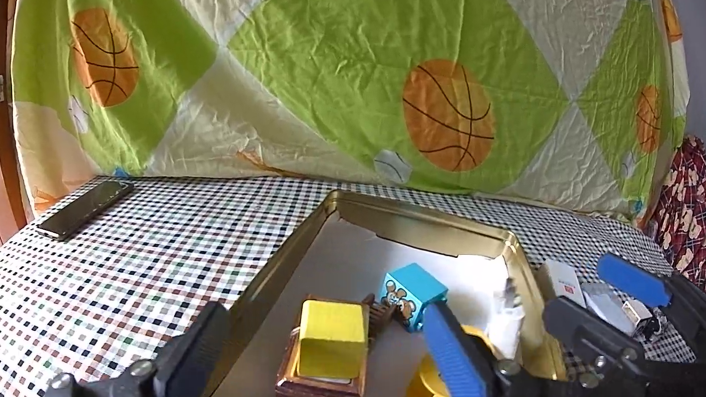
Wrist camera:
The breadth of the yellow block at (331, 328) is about 0.028 metres.
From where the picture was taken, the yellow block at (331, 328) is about 0.128 metres away.
